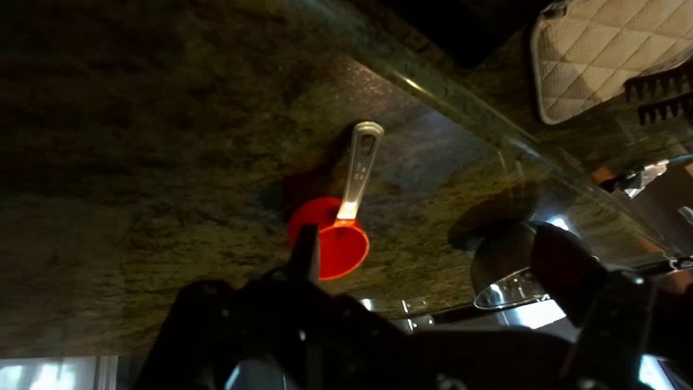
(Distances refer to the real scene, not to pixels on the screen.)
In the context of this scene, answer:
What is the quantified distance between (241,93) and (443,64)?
302 mm

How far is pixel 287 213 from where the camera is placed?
1.003 feet

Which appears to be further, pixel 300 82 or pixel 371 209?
pixel 371 209

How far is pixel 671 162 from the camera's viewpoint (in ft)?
2.417

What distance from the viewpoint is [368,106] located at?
23.3cm

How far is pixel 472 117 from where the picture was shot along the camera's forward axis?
0.879 feet

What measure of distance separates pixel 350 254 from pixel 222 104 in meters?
0.152

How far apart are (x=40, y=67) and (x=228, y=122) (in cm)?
8.2

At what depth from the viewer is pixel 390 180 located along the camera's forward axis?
0.990 feet

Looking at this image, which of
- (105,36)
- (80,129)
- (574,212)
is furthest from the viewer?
(574,212)

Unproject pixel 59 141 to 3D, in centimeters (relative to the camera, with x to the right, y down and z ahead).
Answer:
(-14.8, -2.8, 20.3)

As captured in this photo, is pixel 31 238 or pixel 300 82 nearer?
pixel 300 82

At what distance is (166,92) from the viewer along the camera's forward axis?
0.194 m

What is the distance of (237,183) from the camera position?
0.262m

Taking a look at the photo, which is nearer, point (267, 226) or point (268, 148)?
point (268, 148)

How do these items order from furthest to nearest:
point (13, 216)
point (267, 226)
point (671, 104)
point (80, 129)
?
point (671, 104), point (267, 226), point (13, 216), point (80, 129)

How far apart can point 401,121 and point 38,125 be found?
19.3cm

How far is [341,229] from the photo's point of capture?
302 mm

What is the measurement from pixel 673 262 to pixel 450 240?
21.61 inches

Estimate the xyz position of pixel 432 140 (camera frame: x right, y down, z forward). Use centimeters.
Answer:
(5.7, -3.9, 27.2)

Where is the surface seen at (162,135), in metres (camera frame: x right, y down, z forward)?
(-0.101, -0.033, 0.215)

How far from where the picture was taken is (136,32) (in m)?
0.167

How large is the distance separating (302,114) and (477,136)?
130mm
